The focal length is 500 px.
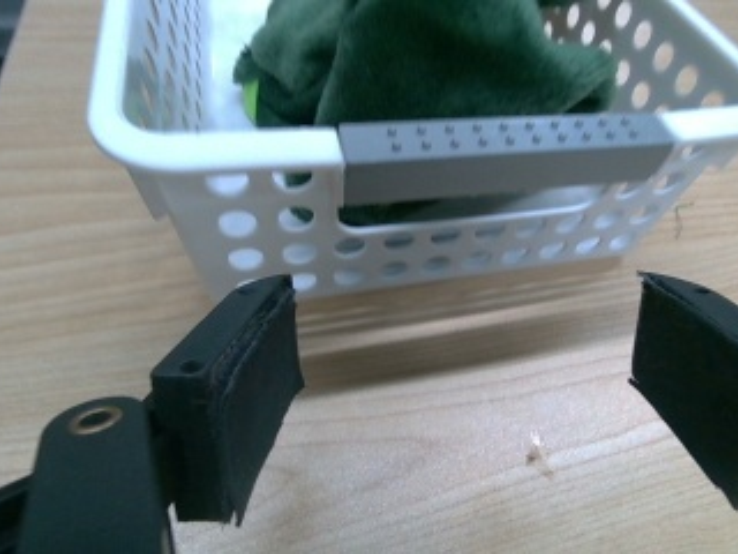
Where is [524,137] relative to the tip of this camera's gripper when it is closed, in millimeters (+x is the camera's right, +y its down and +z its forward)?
(14, -38, -4)

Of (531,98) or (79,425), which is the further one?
(531,98)

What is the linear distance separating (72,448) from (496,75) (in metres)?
0.11

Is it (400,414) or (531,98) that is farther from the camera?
(400,414)

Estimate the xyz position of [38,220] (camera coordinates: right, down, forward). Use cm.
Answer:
(-11.3, -1.9, 18.2)

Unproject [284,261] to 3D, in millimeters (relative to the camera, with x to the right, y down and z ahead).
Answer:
(-23, -4, 144)

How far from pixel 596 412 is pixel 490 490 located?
0.04 metres

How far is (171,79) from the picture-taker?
0.16 m

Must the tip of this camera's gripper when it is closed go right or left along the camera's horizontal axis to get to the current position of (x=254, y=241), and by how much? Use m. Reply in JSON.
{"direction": "left", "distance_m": 0.049}

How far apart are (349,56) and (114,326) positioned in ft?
0.35

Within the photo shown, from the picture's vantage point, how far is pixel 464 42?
0.373 feet

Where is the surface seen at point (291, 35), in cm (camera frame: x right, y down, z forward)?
(-2.7, -8.6, 18.0)

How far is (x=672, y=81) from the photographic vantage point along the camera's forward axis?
159 millimetres

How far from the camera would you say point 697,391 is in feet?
0.26

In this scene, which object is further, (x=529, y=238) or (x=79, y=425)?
(x=529, y=238)

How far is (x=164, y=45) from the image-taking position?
0.514 ft

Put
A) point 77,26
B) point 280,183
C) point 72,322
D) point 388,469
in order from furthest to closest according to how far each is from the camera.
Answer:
point 77,26 > point 72,322 > point 388,469 > point 280,183

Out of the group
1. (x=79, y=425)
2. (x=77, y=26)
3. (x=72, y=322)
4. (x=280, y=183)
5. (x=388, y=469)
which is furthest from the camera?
(x=77, y=26)

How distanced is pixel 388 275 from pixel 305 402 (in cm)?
4.7

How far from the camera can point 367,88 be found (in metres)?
0.12

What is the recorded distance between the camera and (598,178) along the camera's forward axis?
0.390ft

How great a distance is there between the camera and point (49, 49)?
239 mm

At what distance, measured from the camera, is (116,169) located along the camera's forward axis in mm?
199

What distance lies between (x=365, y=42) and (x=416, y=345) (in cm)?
9.0

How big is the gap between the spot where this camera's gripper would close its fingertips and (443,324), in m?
0.06

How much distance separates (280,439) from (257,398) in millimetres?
67

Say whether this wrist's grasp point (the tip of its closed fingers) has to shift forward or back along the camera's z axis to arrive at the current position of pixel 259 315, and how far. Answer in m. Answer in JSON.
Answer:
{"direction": "back", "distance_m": 0.027}
